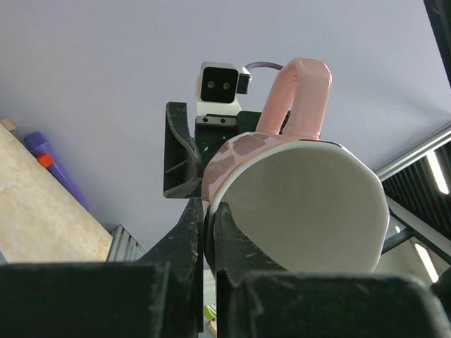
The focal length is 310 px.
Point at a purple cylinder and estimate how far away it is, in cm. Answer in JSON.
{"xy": [36, 144], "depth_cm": 69.9}
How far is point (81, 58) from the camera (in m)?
0.68
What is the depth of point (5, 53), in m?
0.66
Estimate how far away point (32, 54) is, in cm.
66.9
